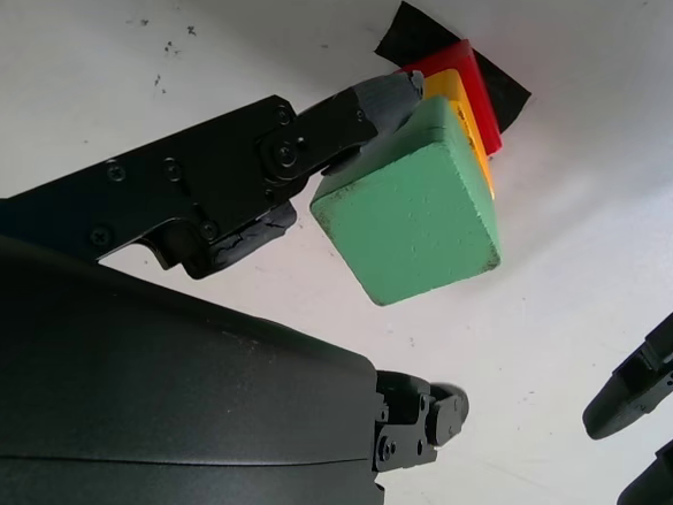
Tell me how far into the scene the spot at pixel (502,78) sits, measured from the camera. Don't use digits.

Twenty-four centimetres.

Does the camera see the spot at pixel (542,350) from a shorter distance than the spot at pixel (626,131)?

No.

Tell me by how much the spot at pixel (620,458) is farther from the camera than the spot at pixel (5,39). Don't use digits.

Six centimetres.

I want to know how far the spot at pixel (467,353) is from the camera. Don't use digits.

Thirty-four centimetres.

Along the viewing direction, how far away is the spot at pixel (510,373)? Don't use digits.

Thirty-four centimetres.

